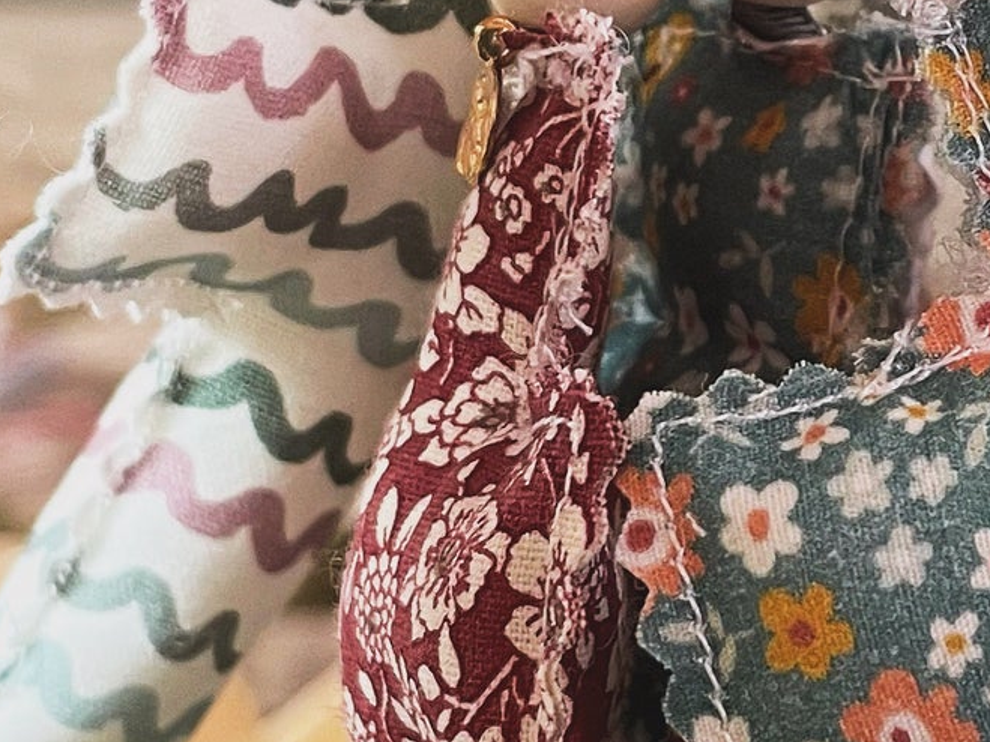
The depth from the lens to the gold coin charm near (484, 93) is 36cm.
